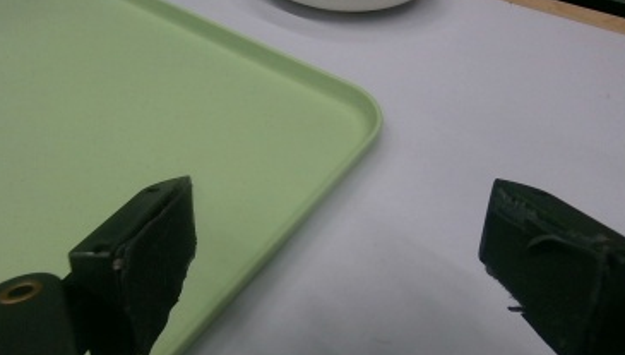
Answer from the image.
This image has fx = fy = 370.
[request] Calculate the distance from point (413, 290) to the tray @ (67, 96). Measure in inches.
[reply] 9.0
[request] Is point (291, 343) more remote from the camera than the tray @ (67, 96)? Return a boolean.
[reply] False
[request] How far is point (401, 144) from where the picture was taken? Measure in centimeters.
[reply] 21.8
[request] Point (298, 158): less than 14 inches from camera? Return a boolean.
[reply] True
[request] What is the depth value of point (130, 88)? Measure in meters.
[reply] 0.235
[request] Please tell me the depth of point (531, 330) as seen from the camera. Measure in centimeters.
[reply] 15.1
